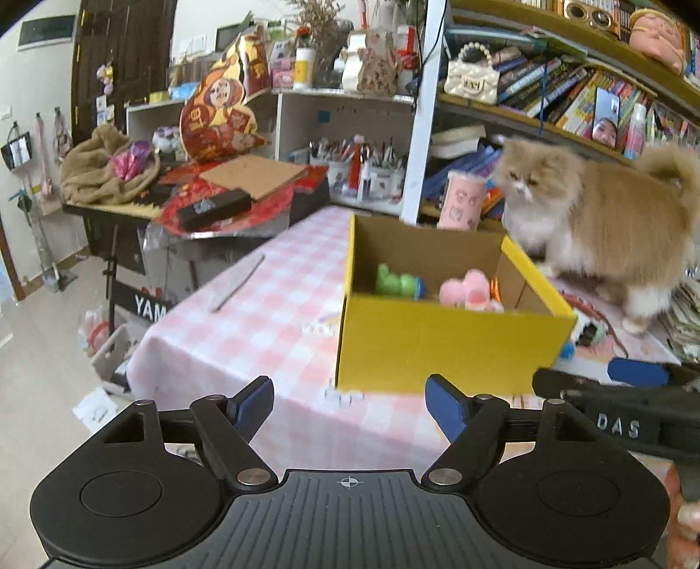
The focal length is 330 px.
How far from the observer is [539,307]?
35.8 centimetres

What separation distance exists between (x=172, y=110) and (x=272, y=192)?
851 millimetres

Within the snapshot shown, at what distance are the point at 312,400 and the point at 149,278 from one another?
1.441 metres

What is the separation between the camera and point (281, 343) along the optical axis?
0.393 metres

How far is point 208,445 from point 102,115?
2.316 meters

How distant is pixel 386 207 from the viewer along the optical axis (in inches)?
35.30

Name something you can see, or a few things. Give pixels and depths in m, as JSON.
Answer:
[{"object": "pink plush", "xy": [465, 293], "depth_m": 0.463}, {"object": "pink cylinder", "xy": [465, 198], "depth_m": 0.629}, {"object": "grey strip", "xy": [241, 282], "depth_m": 0.494}, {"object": "yellow cardboard box", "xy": [437, 342], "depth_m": 0.299}]

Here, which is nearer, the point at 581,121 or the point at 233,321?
the point at 233,321

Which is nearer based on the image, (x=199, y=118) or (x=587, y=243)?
(x=587, y=243)

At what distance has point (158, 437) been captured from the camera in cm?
6.7

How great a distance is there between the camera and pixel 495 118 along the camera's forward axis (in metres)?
0.690

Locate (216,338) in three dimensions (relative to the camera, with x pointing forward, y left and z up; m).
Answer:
(0.386, 0.170, -0.045)

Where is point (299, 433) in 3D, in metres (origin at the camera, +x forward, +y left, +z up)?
(0.347, 0.060, -0.149)

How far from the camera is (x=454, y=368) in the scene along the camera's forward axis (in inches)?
12.60

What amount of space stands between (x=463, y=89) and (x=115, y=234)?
1.330m

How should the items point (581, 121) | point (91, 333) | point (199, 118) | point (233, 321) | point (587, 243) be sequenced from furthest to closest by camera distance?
point (91, 333)
point (199, 118)
point (581, 121)
point (587, 243)
point (233, 321)

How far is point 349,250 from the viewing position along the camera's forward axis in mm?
350

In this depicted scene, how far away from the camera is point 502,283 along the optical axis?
46.6 cm
